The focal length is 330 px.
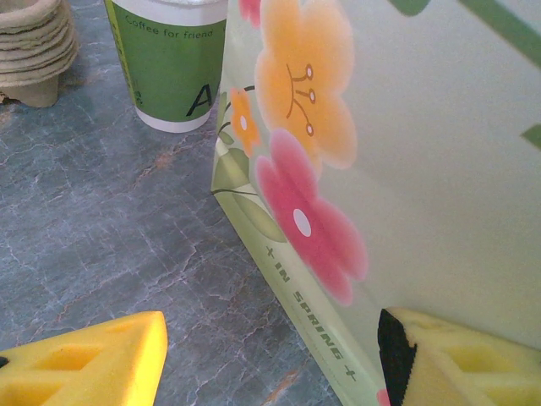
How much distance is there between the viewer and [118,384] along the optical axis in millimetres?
69

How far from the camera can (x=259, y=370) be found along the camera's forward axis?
18.3 centimetres

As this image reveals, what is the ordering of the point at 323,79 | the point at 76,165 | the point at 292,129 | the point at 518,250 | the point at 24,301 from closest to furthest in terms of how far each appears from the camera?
the point at 518,250 < the point at 323,79 < the point at 292,129 < the point at 24,301 < the point at 76,165

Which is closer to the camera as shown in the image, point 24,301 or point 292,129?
point 292,129

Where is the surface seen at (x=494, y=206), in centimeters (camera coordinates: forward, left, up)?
(6.5, -4.5, -0.1)

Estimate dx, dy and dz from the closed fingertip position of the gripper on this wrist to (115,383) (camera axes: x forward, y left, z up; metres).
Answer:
(-0.026, 0.032, -0.002)

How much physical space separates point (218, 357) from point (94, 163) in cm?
15.2

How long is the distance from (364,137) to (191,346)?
15.1cm

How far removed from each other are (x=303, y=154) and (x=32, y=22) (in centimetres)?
17.6

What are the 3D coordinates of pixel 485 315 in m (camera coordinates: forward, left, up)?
(0.073, -0.049, -0.025)

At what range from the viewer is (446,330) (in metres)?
0.07

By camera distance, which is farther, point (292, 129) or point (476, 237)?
point (292, 129)

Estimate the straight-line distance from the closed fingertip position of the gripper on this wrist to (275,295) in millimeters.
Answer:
116

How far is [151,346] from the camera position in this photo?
0.09m

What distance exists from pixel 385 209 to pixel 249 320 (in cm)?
13.4

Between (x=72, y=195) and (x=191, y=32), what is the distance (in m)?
0.13

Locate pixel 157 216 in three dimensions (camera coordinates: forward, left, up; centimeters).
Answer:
(21.8, 7.1, -0.9)

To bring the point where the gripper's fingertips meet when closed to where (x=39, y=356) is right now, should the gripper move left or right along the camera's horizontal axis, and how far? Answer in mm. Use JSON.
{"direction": "left", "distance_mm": 48}

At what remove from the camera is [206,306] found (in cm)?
19.5

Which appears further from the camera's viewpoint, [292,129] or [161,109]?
[161,109]

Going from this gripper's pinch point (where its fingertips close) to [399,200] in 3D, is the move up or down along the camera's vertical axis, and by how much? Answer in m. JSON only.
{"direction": "up", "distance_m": 0.036}

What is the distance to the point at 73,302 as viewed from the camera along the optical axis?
180 mm

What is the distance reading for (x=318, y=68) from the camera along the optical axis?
0.09 m

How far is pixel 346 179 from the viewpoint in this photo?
0.10m

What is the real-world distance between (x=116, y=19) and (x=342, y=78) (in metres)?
0.16

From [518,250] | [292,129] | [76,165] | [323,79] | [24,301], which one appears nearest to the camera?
[518,250]

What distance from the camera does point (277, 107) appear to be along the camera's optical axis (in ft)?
0.38
